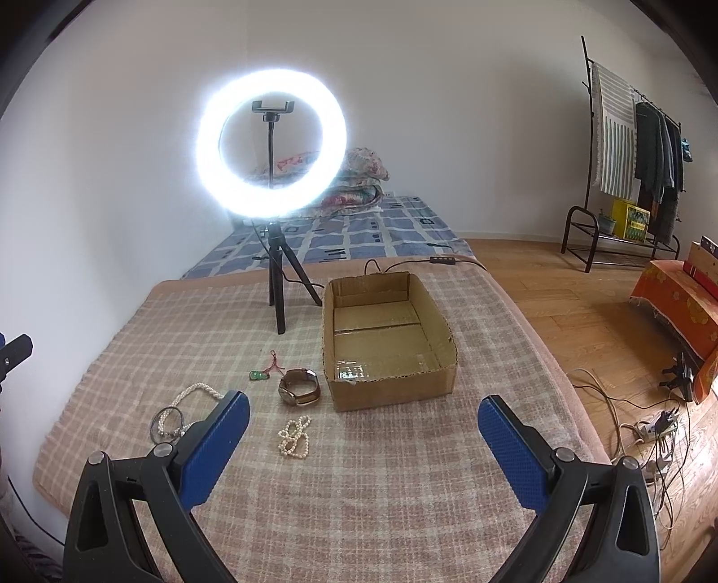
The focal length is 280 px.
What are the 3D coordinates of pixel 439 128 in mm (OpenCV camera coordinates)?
(492, -1157, 1412)

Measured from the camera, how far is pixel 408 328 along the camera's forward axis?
474mm

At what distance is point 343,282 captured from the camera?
52.5 centimetres

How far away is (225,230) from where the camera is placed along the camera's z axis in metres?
1.187

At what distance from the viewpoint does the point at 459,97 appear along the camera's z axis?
1.274 meters

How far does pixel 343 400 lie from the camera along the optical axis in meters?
0.331

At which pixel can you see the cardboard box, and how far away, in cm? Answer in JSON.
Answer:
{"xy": [390, 390], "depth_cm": 32.3}

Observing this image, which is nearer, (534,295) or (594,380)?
(594,380)

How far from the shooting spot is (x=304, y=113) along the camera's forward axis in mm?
1353

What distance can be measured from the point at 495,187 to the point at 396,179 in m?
0.693

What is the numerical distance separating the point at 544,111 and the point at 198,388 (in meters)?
2.334

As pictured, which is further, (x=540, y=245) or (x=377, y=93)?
(x=540, y=245)

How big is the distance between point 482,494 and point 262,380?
345mm

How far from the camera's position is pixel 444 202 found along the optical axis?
168.7cm

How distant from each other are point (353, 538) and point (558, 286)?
59.63 inches

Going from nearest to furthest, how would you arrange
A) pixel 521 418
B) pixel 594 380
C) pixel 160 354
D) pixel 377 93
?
pixel 521 418 → pixel 160 354 → pixel 594 380 → pixel 377 93

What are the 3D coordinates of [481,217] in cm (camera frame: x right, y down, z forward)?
(84.7, -66.6, 172.9)

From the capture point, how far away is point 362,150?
1123 millimetres
